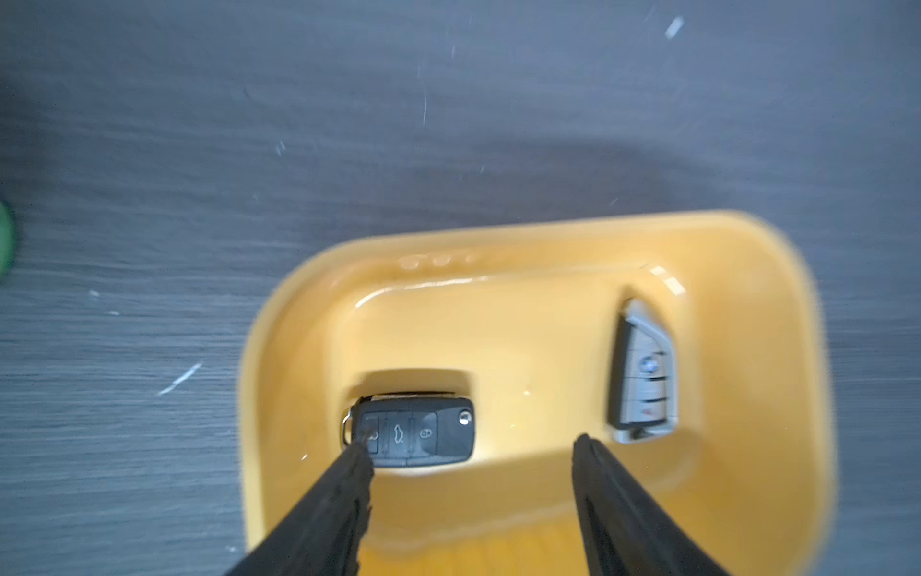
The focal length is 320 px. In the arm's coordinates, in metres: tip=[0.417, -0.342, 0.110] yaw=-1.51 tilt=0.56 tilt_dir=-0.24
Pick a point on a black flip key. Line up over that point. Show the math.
Black flip key: at (414, 428)
Going straight down, the gripper lands at: (441, 391)
Error right in the picture ≈ -0.014 m
Error up in the picture ≈ -0.015 m
Picture right, in the arm's axes = (cos(yaw), sin(yaw)) = (cos(-1.51), sin(-1.51)) = (0.061, -0.998)
Picture up, in the arm's axes = (-sin(yaw), cos(yaw)) = (0.998, 0.061)
Move = error right · picture right + error up · picture up = -0.014 · (0.061, -0.998) + (-0.015) · (0.998, 0.061) = (-0.016, 0.013) m
Goal = tip + move = (0.417, -0.342) + (-0.016, 0.013) = (0.401, -0.329) m
Length of the move = √((-0.016)² + 0.013²) = 0.021 m
Lined up before the move (within 0.02 m)? 0.021 ≥ 0.02, so no
